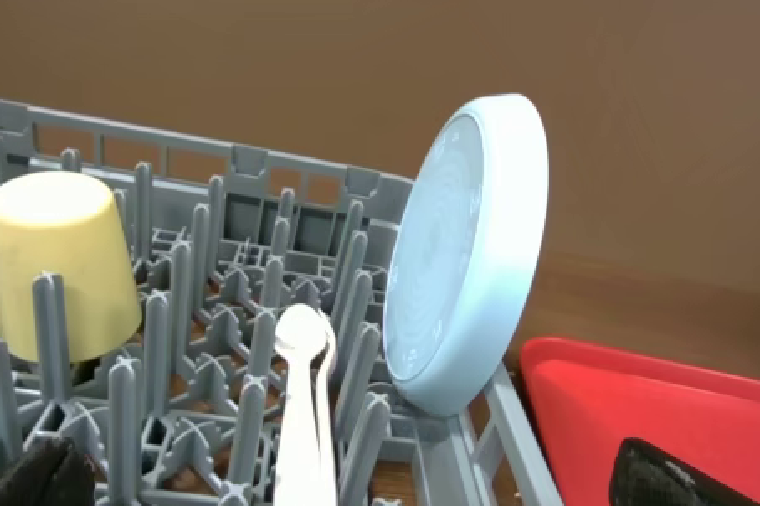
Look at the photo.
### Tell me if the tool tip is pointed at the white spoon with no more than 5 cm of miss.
no

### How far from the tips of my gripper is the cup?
Distance is 22.1 cm.

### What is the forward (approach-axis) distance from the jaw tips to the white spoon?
That'd be 15.9 cm.

